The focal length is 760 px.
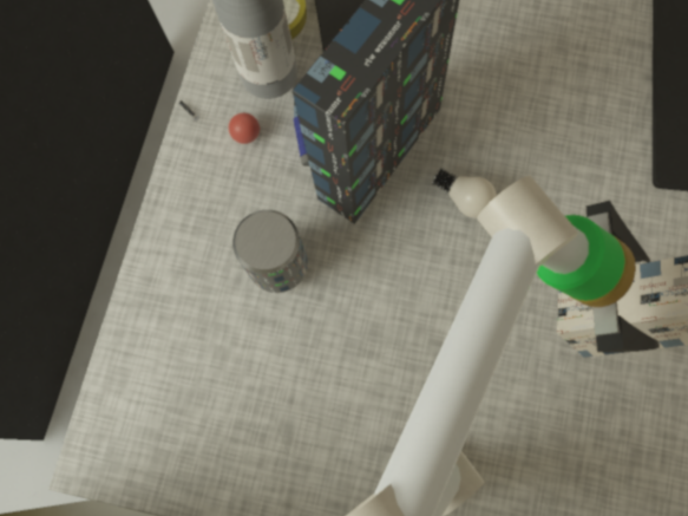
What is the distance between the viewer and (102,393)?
3.001 ft

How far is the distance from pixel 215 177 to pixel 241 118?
83 mm

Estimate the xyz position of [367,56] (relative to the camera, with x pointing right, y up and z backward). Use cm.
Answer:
(2.1, 18.2, -68.3)

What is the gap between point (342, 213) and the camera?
0.94 meters

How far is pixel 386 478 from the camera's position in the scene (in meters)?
0.50

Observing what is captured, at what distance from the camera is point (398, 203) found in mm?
959

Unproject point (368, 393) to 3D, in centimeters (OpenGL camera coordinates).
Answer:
(3.0, -16.1, -90.0)

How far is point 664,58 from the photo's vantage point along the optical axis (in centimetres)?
98.1

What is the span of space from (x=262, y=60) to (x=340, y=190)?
0.622ft

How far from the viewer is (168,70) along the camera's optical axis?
6.197 ft

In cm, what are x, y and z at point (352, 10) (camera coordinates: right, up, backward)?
(1.1, 33.4, -102.2)

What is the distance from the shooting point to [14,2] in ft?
4.00

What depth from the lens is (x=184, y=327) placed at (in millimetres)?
930

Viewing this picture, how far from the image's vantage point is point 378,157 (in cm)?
84.9
